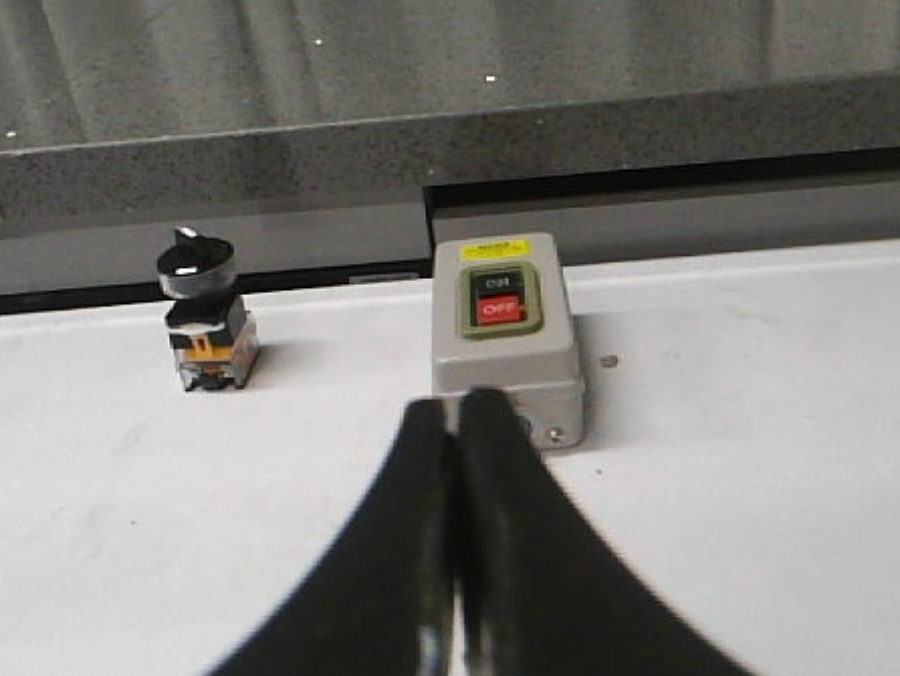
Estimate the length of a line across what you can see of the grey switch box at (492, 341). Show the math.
Physical span ≈ 5.7 cm
Edge pixels: (432, 341), (578, 341)
Span in the image = 578 - 432 = 146 px
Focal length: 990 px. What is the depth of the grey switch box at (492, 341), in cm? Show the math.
Depth = focal length · physical span / span in the image = 990 · 5.7 / 146 = 38.7 cm
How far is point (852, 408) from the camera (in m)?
0.404
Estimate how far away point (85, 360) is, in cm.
50.2
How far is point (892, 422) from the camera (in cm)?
39.3
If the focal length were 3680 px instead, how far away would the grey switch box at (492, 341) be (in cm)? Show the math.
Depth = focal length · physical span / span in the image = 3680 · 5.7 / 146 = 143.7 cm
